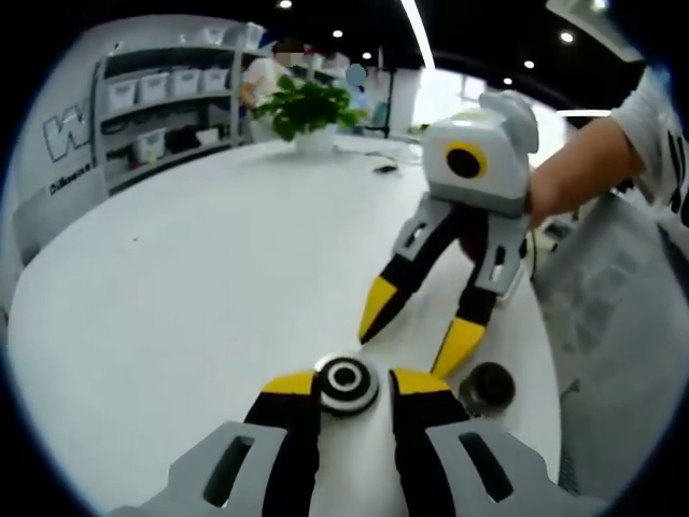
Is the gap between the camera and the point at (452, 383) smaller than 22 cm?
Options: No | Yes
Yes
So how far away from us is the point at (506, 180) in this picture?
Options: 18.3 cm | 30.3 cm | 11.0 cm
11.0 cm
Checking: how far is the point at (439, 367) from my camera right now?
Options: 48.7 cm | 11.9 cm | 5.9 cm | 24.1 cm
11.9 cm
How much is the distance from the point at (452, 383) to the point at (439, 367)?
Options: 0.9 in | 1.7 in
1.7 in
